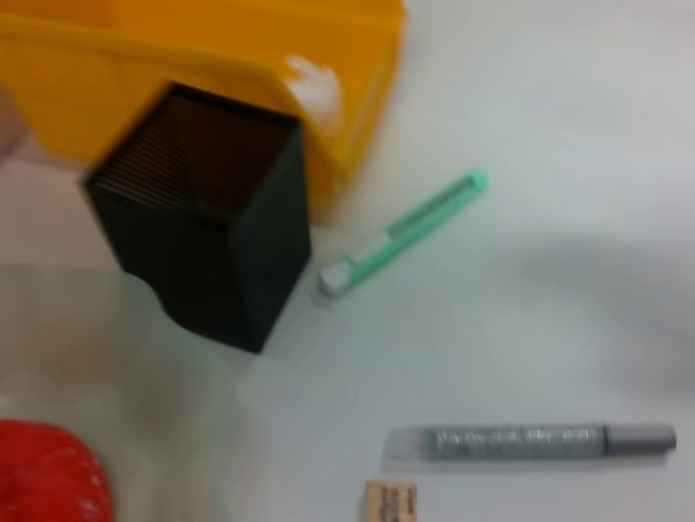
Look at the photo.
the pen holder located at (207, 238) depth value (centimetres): 28.2
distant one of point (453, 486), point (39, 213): point (39, 213)
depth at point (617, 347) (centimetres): 35.9
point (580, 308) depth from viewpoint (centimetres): 37.4
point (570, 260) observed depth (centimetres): 39.4
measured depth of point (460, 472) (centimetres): 31.9
